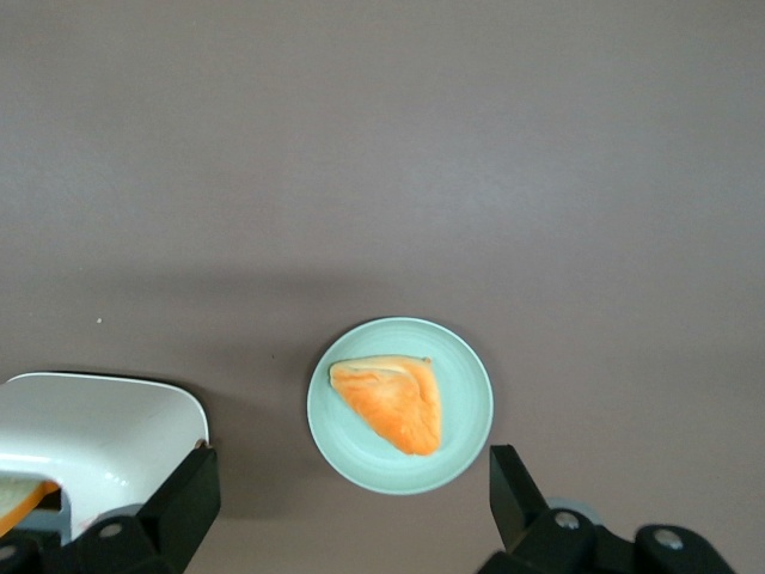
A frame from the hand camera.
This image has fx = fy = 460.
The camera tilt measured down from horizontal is 83°.
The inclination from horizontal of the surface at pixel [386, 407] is 6°.
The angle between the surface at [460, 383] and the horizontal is 10°.
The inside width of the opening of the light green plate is 0.184 m.
